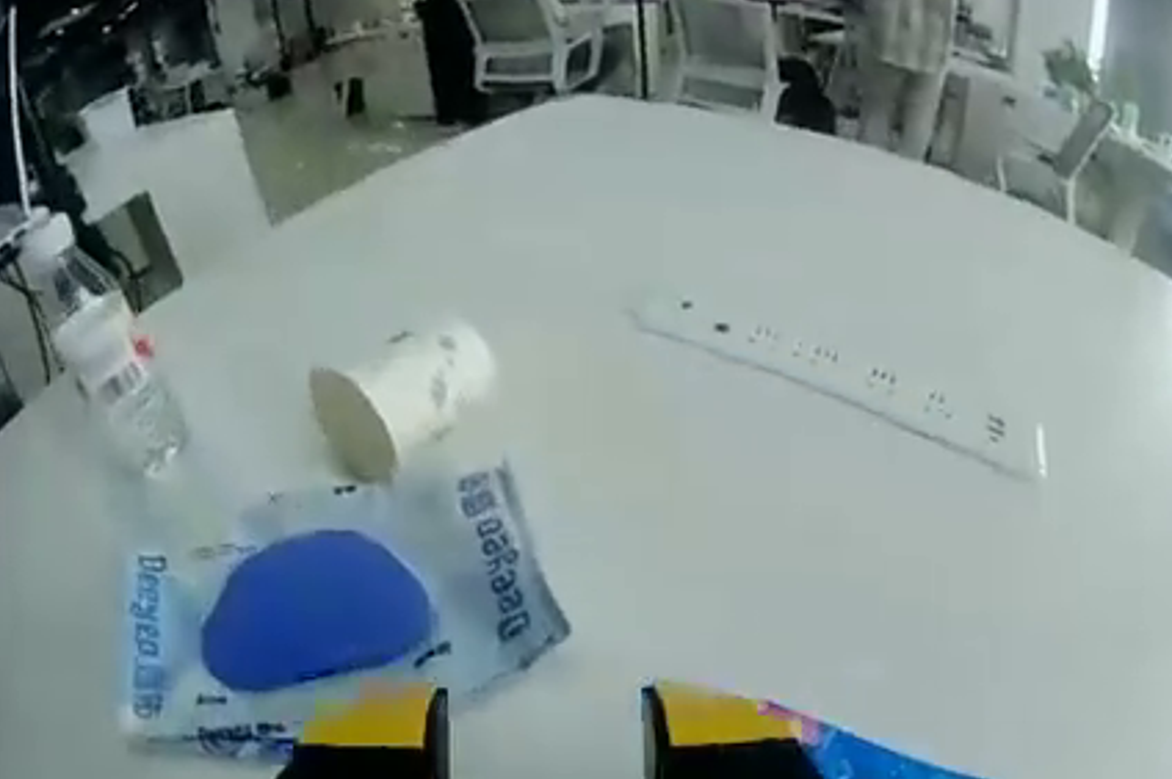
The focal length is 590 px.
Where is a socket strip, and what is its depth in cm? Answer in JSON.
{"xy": [1007, 440], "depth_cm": 27.9}
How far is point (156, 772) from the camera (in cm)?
18.6
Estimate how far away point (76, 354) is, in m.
0.24
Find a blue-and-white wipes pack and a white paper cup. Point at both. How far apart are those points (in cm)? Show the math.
Blue-and-white wipes pack: at (454, 526), depth ≈ 25.5 cm
White paper cup: at (399, 401), depth ≈ 26.1 cm
Gap in the image plane ≈ 6.2 cm
Depth gap = 26.1 - 25.5 = 0.6 cm
Straight-line distance = √(gap in the image plane² + depth gap²) = √(6.2² + 0.6²) = 6.2 cm
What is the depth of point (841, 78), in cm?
190.3
